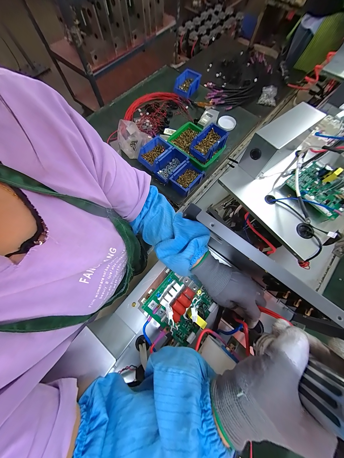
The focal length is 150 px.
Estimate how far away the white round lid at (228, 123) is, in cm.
86.1
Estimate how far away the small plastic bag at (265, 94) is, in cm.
94.2
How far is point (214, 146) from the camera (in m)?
0.67
